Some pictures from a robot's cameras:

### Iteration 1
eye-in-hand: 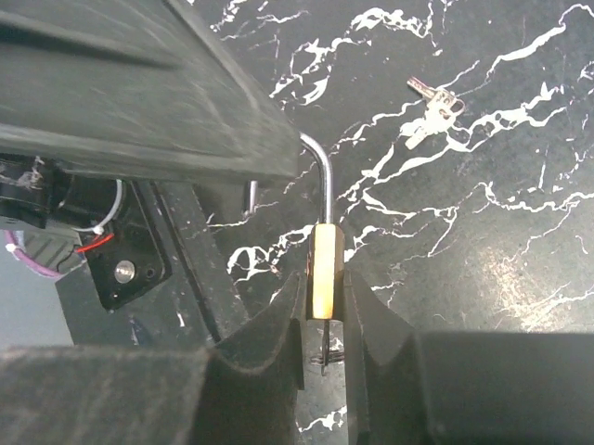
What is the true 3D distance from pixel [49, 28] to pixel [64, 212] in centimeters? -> 28 cm
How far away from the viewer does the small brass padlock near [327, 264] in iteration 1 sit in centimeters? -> 13 cm
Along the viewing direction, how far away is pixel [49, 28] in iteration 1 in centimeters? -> 8 cm

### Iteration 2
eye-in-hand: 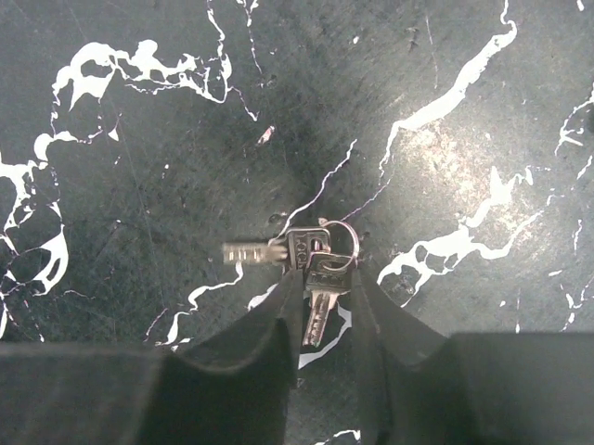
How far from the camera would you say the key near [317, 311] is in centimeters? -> 15 cm
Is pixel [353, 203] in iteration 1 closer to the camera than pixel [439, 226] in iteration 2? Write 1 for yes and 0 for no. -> 0
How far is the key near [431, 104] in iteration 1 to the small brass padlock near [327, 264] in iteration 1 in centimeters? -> 22 cm

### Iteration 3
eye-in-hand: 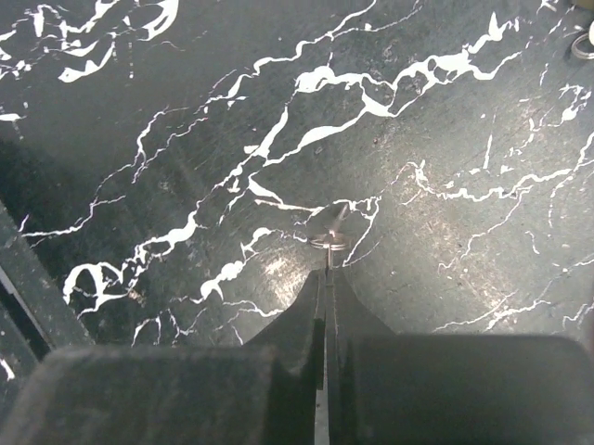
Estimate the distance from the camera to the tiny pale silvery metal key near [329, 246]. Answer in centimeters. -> 21 cm
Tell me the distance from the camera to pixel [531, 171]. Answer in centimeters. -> 20 cm
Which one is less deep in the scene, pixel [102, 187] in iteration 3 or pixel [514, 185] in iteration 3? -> Pixel [514, 185] in iteration 3
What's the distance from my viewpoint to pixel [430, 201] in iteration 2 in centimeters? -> 14 cm

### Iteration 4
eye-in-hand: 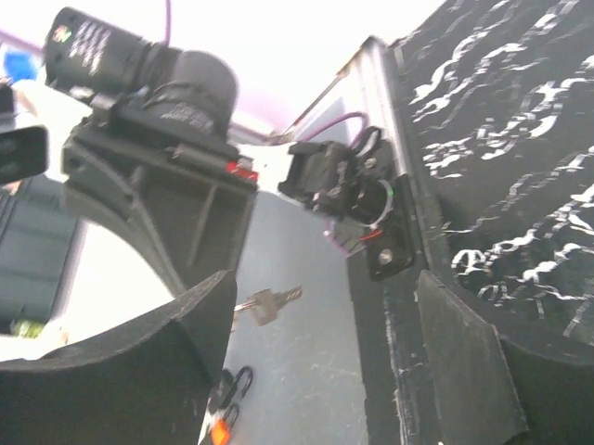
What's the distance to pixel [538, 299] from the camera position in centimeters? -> 33 cm
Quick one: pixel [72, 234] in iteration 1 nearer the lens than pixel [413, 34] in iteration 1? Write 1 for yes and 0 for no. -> 0
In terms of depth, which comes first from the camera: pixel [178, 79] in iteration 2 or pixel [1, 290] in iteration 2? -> Pixel [178, 79] in iteration 2
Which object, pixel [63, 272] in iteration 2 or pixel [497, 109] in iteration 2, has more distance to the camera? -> Pixel [63, 272] in iteration 2
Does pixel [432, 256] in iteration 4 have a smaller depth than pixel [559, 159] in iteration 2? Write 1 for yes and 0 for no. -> 0
